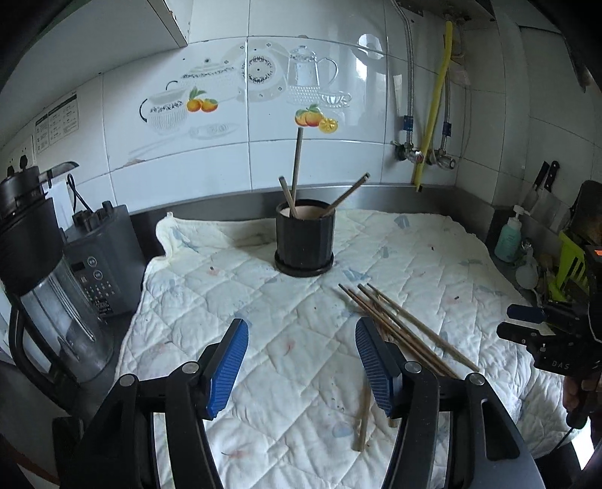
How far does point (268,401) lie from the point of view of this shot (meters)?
Point (268,401) is at a depth of 0.220m.
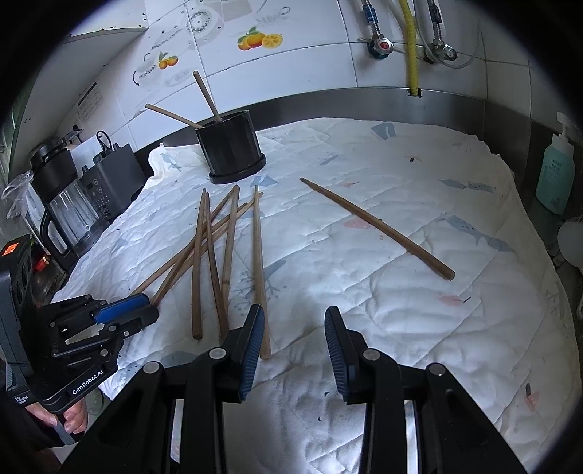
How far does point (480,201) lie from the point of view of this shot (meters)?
Point (480,201) is at a depth of 0.195m.
